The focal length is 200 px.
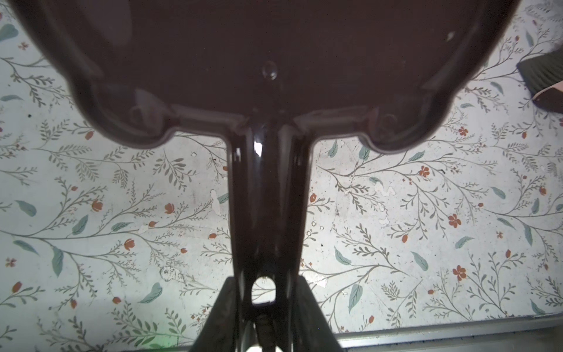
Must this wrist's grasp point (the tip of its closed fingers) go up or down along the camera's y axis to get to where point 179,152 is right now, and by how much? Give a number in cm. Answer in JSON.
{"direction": "up", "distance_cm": 7.7}

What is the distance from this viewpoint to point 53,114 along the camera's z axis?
23.9 centimetres

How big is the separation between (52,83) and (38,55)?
3.9 cm

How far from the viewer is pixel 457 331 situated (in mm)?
255

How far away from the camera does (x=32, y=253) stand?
0.723 ft

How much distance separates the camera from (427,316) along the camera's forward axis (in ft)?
0.83

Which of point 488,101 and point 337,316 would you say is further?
point 488,101

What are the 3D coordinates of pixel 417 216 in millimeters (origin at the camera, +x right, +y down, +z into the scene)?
(208, 53, 268)

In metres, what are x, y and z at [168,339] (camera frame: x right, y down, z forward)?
(-0.107, 0.172, 0.220)

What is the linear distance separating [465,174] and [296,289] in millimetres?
344

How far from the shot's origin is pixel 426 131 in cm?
7.5

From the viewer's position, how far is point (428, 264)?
261mm

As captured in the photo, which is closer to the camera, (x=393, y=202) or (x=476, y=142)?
(x=393, y=202)

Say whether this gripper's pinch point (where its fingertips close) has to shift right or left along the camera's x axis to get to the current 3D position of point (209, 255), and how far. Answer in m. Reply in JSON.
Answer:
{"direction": "left", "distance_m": 0.065}

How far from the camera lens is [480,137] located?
0.29 m

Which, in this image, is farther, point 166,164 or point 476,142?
point 476,142

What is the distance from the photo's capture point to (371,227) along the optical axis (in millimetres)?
260

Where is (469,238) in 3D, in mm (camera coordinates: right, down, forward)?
(282, 81, 271)

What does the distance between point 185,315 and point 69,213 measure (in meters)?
0.17

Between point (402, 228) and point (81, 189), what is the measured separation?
405 mm

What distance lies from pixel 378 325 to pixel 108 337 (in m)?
0.32

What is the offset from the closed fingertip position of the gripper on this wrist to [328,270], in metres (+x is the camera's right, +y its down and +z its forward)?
(0.080, 0.062, 0.154)

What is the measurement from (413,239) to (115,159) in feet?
1.29

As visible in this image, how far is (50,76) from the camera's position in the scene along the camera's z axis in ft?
0.80

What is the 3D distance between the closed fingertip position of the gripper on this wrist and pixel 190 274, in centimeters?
17.3
